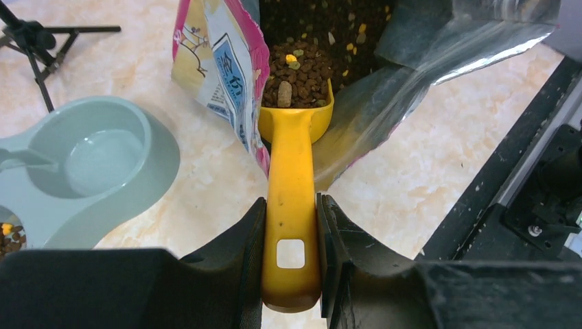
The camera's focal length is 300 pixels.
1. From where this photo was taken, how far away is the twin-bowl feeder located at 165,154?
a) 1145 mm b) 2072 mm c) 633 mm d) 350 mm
d)
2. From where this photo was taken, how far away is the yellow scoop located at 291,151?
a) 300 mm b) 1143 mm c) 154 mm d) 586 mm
c)
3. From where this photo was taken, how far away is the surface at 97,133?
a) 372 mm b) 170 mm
a)
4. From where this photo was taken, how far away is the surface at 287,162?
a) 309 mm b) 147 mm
b)
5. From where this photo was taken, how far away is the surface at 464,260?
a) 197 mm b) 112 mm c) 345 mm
c)
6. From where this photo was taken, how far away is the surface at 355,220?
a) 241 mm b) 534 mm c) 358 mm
c)
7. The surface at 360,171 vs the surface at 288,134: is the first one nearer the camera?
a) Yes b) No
b)
